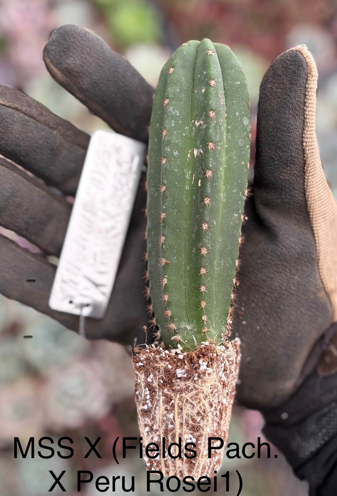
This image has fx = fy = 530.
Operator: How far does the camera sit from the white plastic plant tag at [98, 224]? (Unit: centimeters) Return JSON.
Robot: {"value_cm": 25.1}
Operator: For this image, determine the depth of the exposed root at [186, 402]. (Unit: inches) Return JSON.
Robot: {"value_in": 8.2}
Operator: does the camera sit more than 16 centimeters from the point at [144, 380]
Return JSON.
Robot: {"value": true}
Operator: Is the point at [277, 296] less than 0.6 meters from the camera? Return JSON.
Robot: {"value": true}
